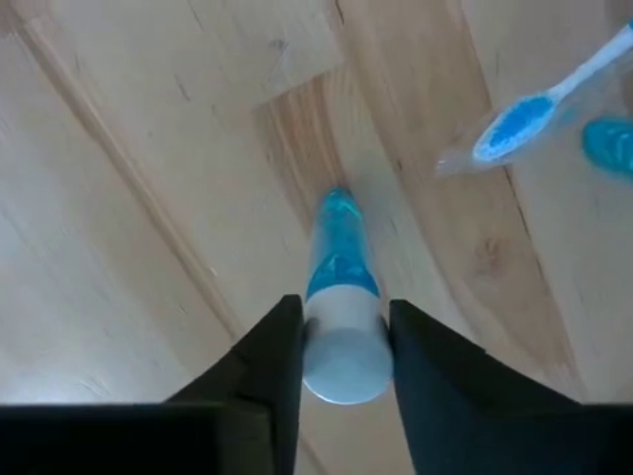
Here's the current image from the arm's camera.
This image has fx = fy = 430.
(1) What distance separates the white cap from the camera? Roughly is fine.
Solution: About 4 inches
